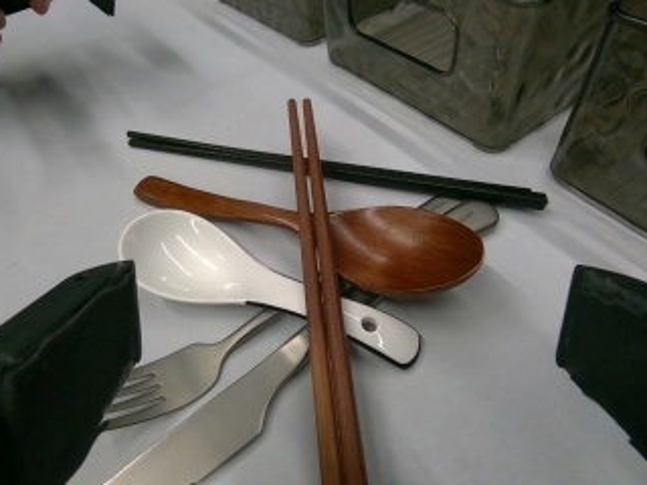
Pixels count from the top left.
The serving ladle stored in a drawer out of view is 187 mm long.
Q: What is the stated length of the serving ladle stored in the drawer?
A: The stated length of the serving ladle is 187 mm.
Q: is the spot at pixel 346,241 nearer to camera compared to the spot at pixel 486,407
(yes/no)
A: No
Q: Looking at this photo, what's the depth of the wooden spoon at pixel 391,247 in m? Reply in plain English.
A: Close to 0.177 m.
Q: how far away is the spot at pixel 239,51 from the camera in this shot
Give it in m. Reply in plain English.
A: 0.341 m from the camera.
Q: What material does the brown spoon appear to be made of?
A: It appears to be made of wood.
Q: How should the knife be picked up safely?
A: It should be grasped by its handle, keeping clear of the blade's edge, after the utensils resting on it have been removed.
Q: Looking at this photo, what's the depth of the spot at pixel 550,346 in m? Reply in plain English.
A: That's 0.165 m.
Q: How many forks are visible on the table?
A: There is one fork visible.
